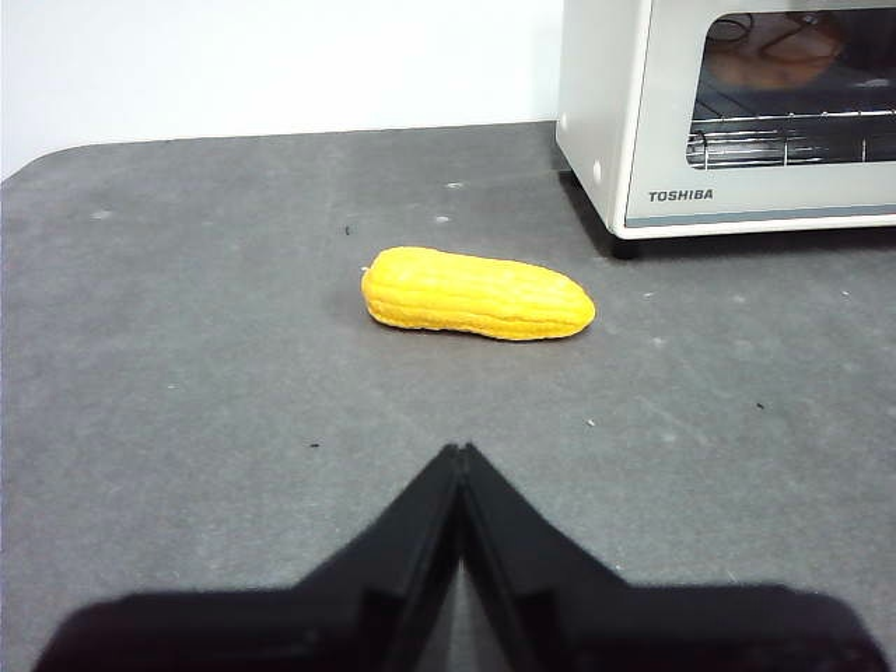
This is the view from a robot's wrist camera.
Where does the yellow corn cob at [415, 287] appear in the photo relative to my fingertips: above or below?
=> above
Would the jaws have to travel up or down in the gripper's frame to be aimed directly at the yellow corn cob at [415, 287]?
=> down
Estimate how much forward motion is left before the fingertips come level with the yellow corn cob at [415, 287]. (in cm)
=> 23.8
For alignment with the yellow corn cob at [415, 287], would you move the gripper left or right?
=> left
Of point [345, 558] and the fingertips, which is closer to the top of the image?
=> the fingertips
